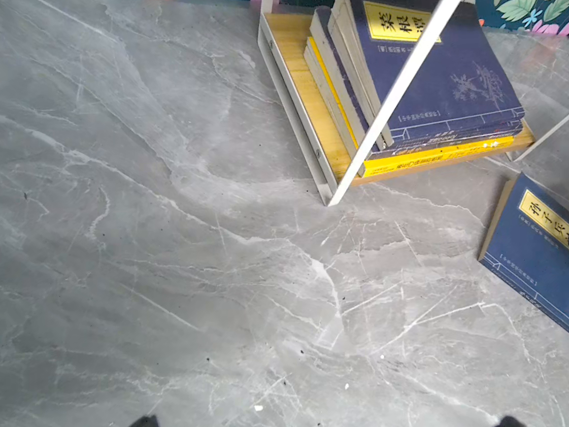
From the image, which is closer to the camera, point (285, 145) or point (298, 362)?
point (298, 362)

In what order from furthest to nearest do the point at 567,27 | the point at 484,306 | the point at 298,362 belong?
the point at 567,27
the point at 484,306
the point at 298,362

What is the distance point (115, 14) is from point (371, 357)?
1.307 feet

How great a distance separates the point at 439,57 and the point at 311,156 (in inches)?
5.94

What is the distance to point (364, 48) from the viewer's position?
0.286m

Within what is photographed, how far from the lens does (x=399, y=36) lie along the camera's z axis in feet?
1.004

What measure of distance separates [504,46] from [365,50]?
0.423 meters

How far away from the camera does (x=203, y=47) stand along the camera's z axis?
15.38 inches

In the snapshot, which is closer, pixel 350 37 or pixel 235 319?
pixel 235 319

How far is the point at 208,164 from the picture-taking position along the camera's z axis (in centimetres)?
32.6

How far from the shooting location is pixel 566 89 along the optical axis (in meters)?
0.540

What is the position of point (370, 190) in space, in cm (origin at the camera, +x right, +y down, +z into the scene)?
(9.1, -2.2, 35.1)

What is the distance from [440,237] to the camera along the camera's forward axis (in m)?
0.343

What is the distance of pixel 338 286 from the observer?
0.295 m

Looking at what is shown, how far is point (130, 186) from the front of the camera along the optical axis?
0.301 metres

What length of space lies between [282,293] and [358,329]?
0.071 meters

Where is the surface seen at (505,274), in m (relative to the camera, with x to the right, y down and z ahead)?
(0.235, 0.061, 0.330)

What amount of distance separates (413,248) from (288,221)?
131mm

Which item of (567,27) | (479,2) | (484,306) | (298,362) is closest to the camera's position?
(298,362)

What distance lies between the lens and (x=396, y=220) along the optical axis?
1.119 ft

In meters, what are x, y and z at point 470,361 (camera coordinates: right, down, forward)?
(0.172, 0.128, 0.285)

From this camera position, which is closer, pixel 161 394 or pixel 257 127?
pixel 161 394

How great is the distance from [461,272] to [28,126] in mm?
405
